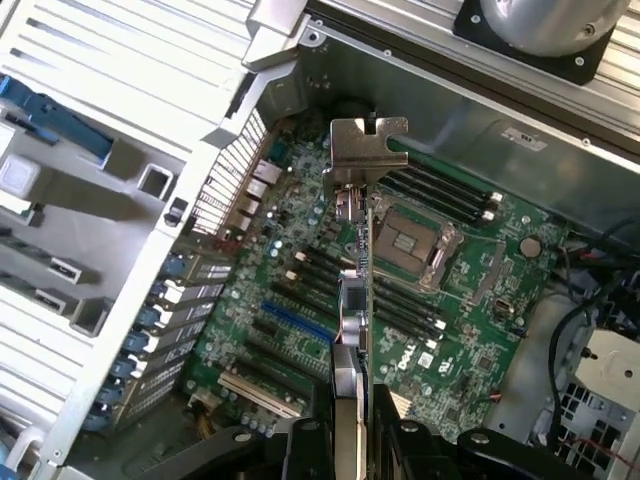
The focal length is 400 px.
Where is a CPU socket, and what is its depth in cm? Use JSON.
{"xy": [418, 249], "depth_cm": 38.9}
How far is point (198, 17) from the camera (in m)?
0.454
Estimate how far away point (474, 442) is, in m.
0.091
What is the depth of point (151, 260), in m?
0.249
